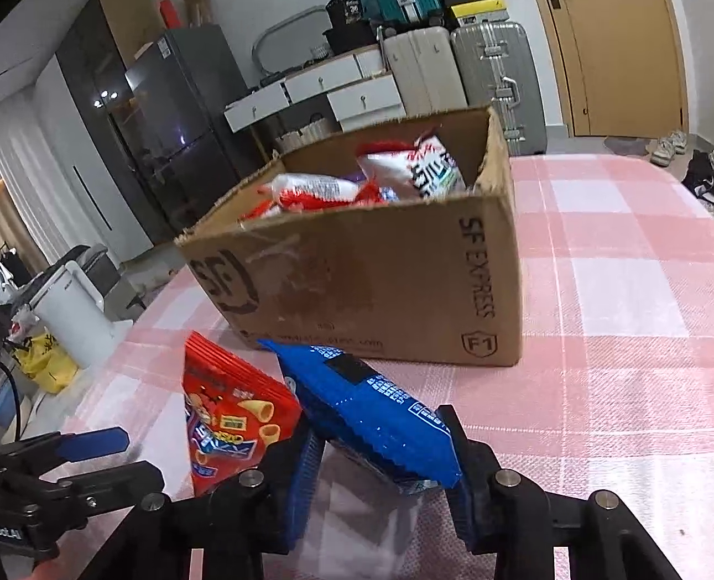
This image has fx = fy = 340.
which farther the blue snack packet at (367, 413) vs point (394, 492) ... point (394, 492)
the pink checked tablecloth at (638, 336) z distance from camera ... 15.8 centimetres
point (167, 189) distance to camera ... 254.3 centimetres
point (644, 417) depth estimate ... 11.9 centimetres
